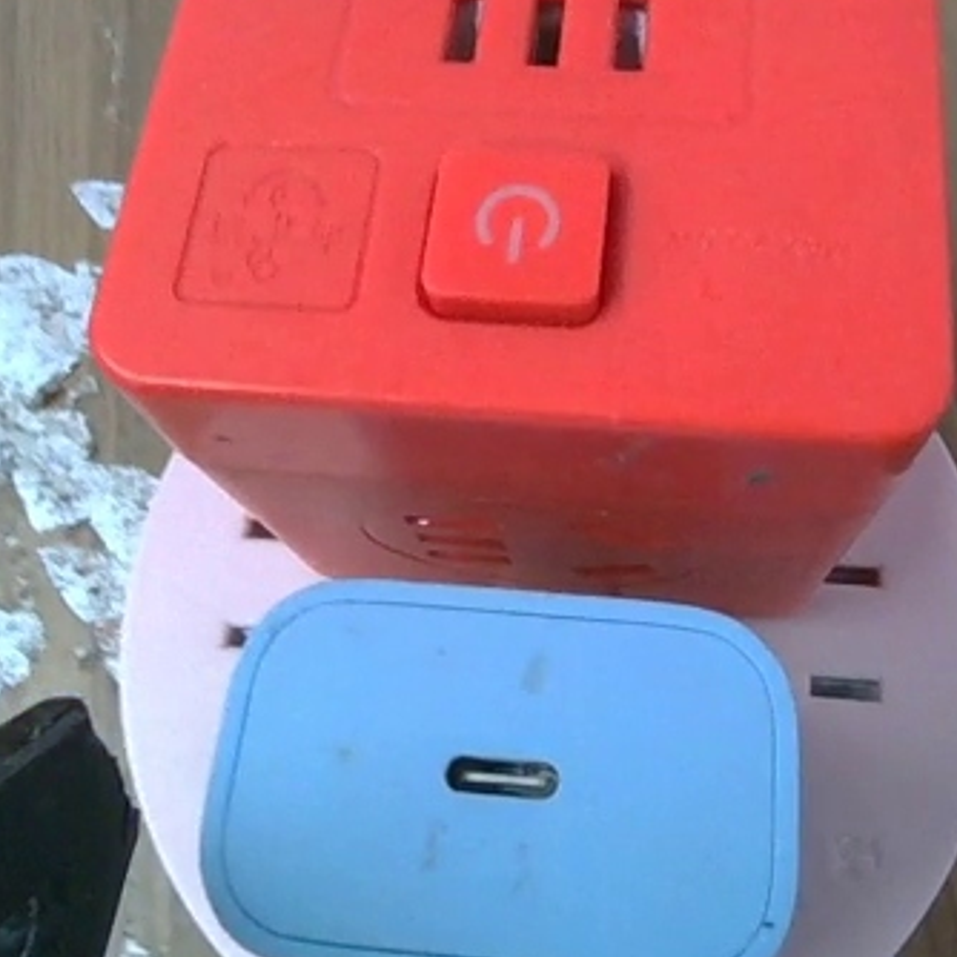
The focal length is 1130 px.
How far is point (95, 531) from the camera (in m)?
0.163
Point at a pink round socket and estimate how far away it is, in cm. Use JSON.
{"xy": [921, 686], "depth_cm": 12.2}
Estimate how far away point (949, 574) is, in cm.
12.7
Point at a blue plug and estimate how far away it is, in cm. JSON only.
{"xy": [499, 786], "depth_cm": 8.2}
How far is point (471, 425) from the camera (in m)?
0.074
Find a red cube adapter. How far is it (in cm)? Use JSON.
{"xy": [548, 141], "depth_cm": 8.0}
